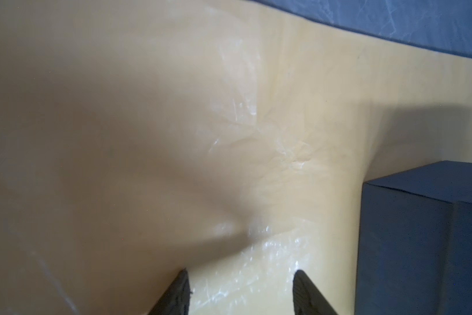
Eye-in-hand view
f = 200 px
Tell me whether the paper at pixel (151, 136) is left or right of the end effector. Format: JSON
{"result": "left"}
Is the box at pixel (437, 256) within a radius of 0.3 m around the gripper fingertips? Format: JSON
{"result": true}
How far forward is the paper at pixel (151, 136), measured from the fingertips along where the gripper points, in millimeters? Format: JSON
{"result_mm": 16}
